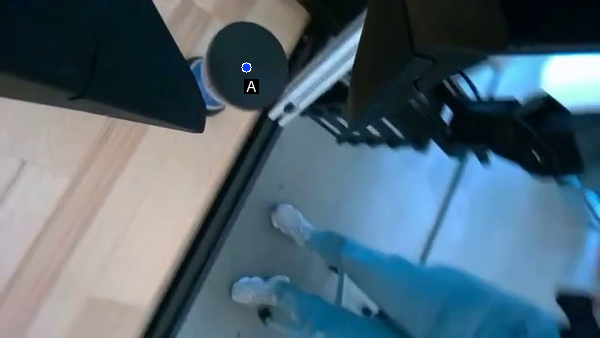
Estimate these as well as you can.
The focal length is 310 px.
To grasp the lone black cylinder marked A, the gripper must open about 4.5 cm.
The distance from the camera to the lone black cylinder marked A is 15.8 cm.
